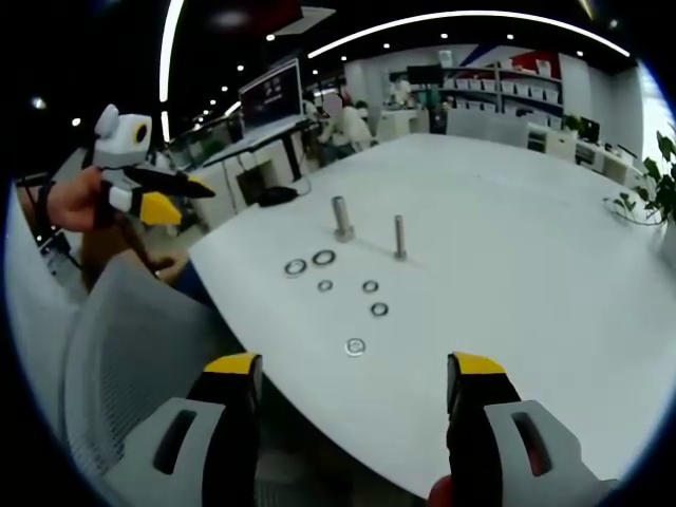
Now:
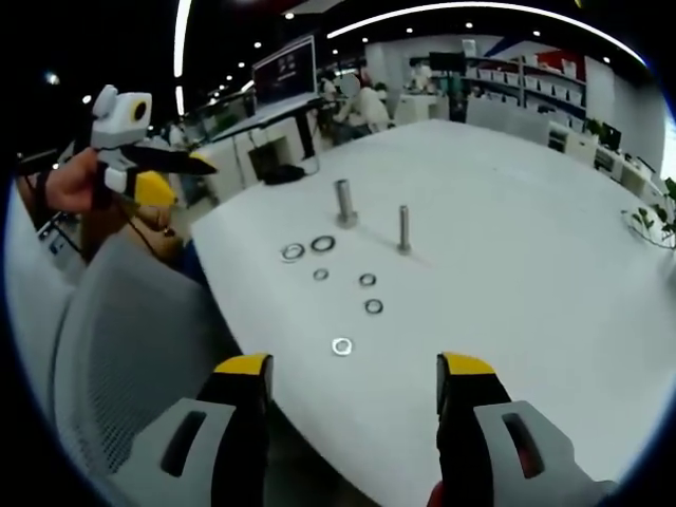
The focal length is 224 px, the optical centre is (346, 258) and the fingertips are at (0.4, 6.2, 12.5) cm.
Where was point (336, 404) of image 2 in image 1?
[354, 401]
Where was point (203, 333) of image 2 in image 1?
[209, 351]
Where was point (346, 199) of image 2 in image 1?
[343, 214]
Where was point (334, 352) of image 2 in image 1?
[347, 354]
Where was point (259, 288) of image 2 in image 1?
[266, 303]
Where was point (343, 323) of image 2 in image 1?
[352, 327]
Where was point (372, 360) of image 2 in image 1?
[383, 360]
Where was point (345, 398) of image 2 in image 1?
[362, 395]
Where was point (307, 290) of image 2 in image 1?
[314, 301]
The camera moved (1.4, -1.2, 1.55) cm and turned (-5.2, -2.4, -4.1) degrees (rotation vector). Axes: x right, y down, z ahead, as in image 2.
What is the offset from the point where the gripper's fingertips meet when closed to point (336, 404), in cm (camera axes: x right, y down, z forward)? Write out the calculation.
Same point in image 1: (354, 401)
Lens distortion: significant, but it mostly cancels in the depth
Corrected for the turn = (354, 401) rotated by (5.2, 2.4, 4.1) degrees = (354, 375)
Disparity in y = 375 - 404 = -29 px
Pixels from centre = 375 - 258 = 117 px
Depth = (focal length * move down - pixels from centre * move ahead) / disparity = (224 * (-1.2) - 117 * 1.55) / (-29) = (-268.8 - 181.35) / (-29) = -450.15 / (-29) = 15.5 cm
Right of the camera: about -0.8 cm
Down from the camera: about 11.9 cm
Offset = (right, down, depth) - fingertips = (-0.8, 11.9, 15.5) - (0.4, 6.2, 12.5) = (-1.2, 5.7, 3.0) cm
Would closing now pinch that exact spot? no
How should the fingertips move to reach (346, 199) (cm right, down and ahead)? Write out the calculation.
Same point in image 1: (343, 214)
Lens distortion: small
Corrected for the turn = (343, 214) rotated by (5.2, 2.4, 4.1) degrees = (356, 193)
Disparity in x = 356 - 346 = 10 px
Pixels from centre = 356 - 346 = 10 px
Depth = (focal length * move right - pixels from centre * move ahead) / disparity = (224 * 1.4 - 10 * 1.55) / 10 = (313.6 - 15.5) / 10 = 298.1 / 10 = 29.8 cm
Right of the camera: about 0.1 cm
Down from the camera: about -8.0 cm
Offset = (right, down, depth) - fingertips = (0.1, -8.0, 29.8) - (0.4, 6.2, 12.5) = (-0.3, -14.2, 17.3) cm
Would closing now pinch that exact spot? no
